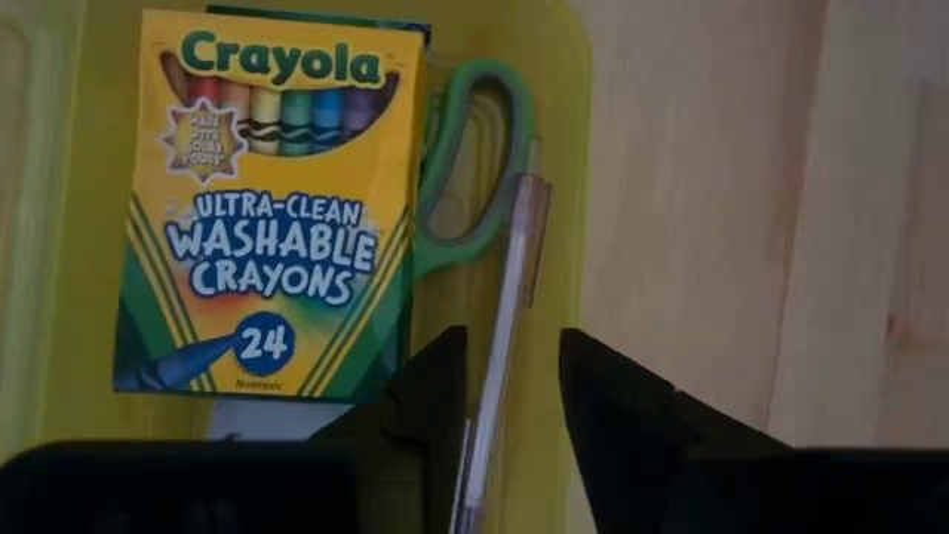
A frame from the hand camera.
- Compute the distance along the gripper's forward axis from the finger tips to the yellow-green crayon box seen at (282, 109).
- I'd say 3.5 cm.
- does the gripper need to shift left to line up with the yellow-green crayon box seen at (282, 109)
Write 1 for yes and 0 for no.
- 1
- Work out whether, in its camera frame, the gripper shifts up or down to point straight at the yellow-green crayon box seen at (282, 109).
- Camera frame says up.
